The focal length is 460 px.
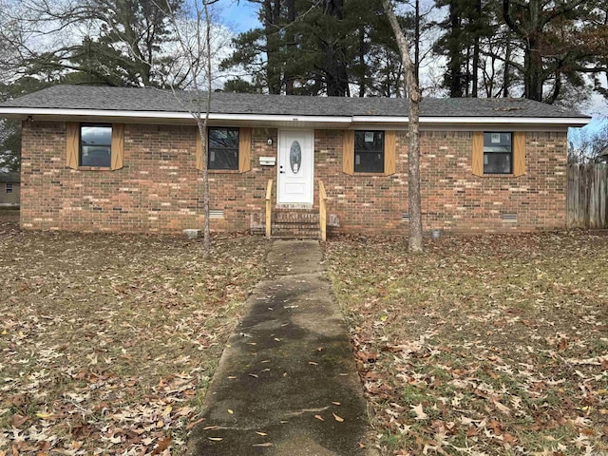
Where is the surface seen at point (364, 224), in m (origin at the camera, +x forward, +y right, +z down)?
(11.73, 1.53, -0.08)

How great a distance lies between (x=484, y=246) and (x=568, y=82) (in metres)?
15.5

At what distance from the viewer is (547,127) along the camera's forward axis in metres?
11.6

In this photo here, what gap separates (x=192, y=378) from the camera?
3.56 meters

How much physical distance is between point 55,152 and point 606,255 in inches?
481

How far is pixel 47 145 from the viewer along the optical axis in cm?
1135

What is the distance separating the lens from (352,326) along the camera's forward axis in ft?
15.1

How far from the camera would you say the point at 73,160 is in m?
11.4

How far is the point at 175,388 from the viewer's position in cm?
343

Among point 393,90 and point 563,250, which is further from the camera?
point 393,90

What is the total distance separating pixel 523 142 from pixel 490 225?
2.26 metres

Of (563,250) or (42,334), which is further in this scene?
(563,250)

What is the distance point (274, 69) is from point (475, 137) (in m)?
11.1

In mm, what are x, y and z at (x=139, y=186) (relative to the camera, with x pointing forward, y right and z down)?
(11508, -4111, -1031)

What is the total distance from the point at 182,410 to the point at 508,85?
25.7 m

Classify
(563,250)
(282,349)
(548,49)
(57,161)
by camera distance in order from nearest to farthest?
1. (282,349)
2. (563,250)
3. (57,161)
4. (548,49)

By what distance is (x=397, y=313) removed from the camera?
5000 mm

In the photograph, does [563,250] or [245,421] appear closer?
[245,421]

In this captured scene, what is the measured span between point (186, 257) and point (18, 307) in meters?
3.29

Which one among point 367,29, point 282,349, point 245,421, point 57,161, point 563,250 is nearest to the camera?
point 245,421

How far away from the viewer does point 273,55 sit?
20.5 m

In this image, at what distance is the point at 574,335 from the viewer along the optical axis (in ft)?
13.6

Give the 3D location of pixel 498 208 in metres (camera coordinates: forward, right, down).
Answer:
(11.76, 4.95, -0.50)
